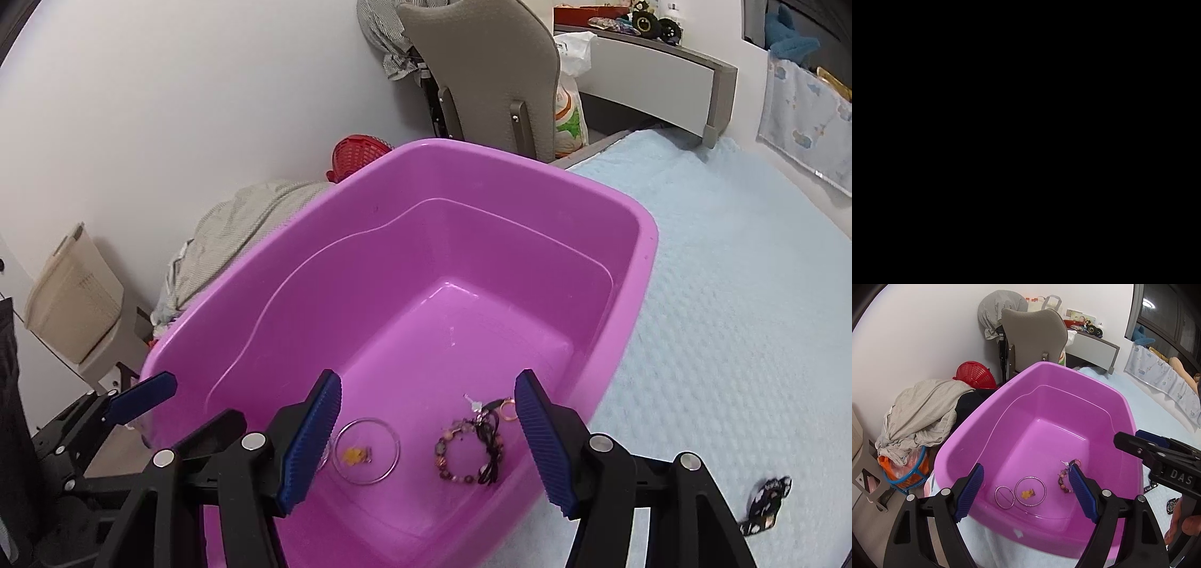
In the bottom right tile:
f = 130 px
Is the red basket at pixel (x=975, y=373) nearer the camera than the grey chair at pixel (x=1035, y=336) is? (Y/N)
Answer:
N
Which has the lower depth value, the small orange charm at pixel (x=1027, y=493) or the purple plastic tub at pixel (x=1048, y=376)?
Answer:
the small orange charm
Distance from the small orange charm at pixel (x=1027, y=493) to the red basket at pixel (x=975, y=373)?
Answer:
83.3 cm
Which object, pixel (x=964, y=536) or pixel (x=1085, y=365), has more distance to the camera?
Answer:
pixel (x=1085, y=365)
